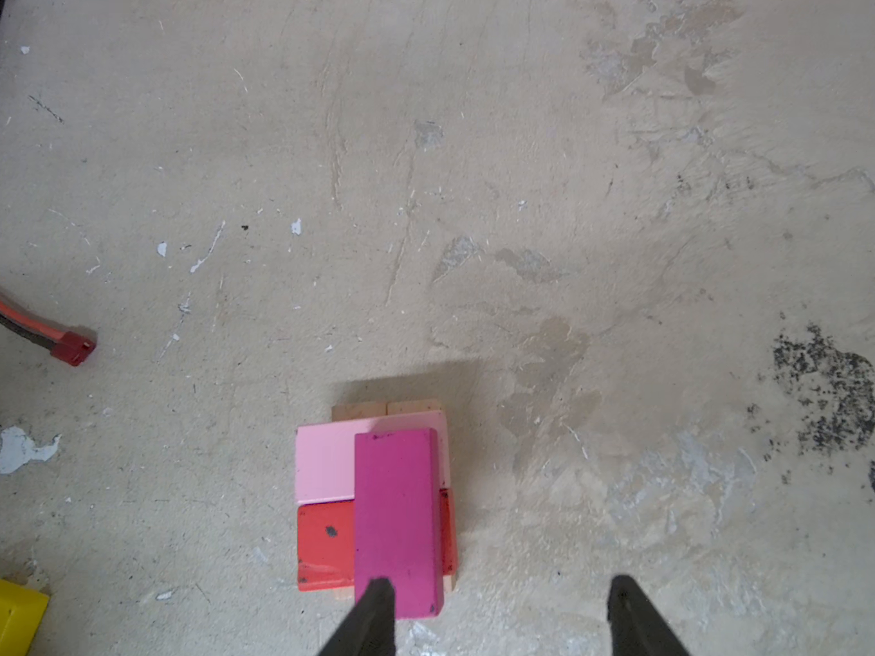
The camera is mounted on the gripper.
**Question:** What's the range from the camera to the pink block at [394, 459] in centimetres? Return JSON.
**Answer:** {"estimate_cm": 15.9}

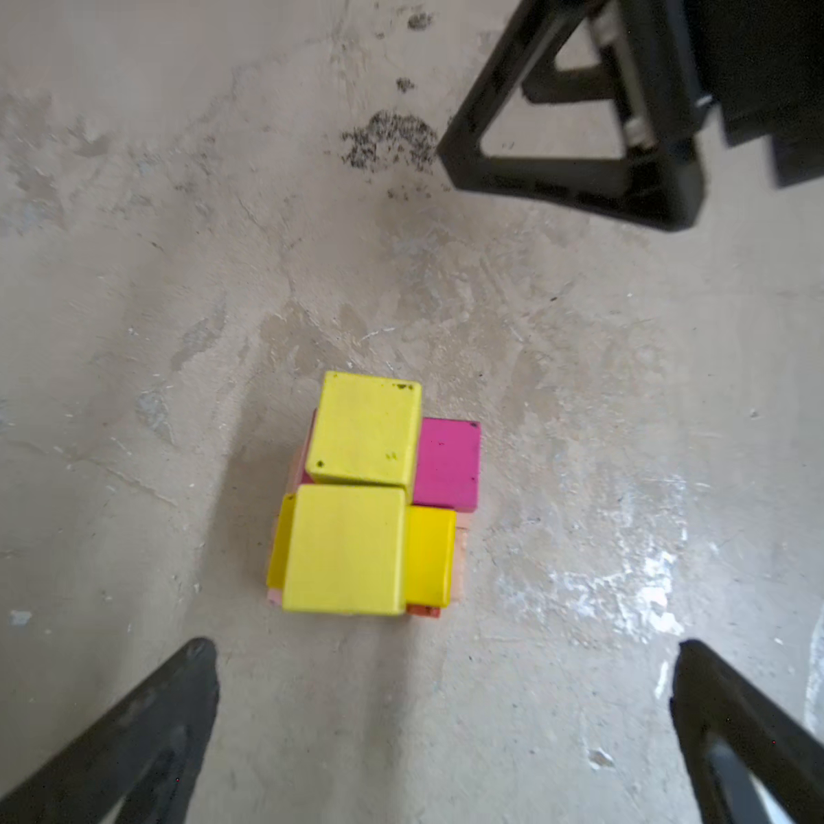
**Question:** What's the range from the camera to the yellow brick at [430, 524] in centimetres? Return JSON.
**Answer:** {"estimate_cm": 15.3}

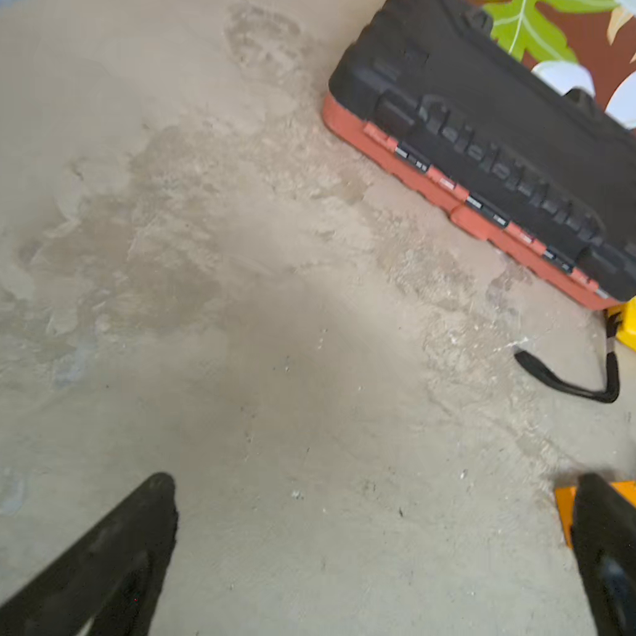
**Question:** What's the range from the camera to the black case at [543, 159] in centimetres? Return JSON.
**Answer:** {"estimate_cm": 30.1}

